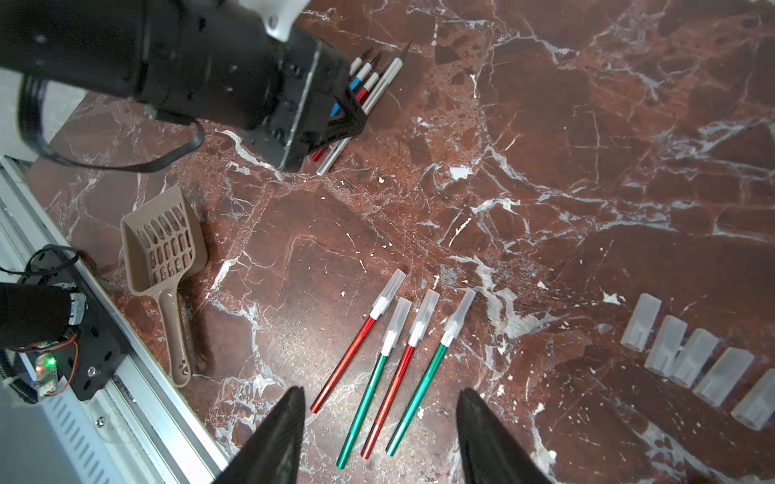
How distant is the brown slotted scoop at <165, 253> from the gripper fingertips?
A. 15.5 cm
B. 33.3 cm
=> B
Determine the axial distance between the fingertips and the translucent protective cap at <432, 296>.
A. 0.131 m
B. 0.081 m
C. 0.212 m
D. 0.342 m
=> A
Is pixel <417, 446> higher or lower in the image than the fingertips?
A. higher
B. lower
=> B
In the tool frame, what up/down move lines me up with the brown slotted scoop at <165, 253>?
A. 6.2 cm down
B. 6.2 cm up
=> A
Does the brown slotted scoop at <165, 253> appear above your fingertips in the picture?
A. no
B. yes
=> B
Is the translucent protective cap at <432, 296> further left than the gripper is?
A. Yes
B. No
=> B
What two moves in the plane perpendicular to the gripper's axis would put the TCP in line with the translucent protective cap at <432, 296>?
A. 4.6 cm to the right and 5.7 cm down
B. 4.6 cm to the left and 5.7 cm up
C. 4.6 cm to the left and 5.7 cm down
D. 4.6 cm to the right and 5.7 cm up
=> A
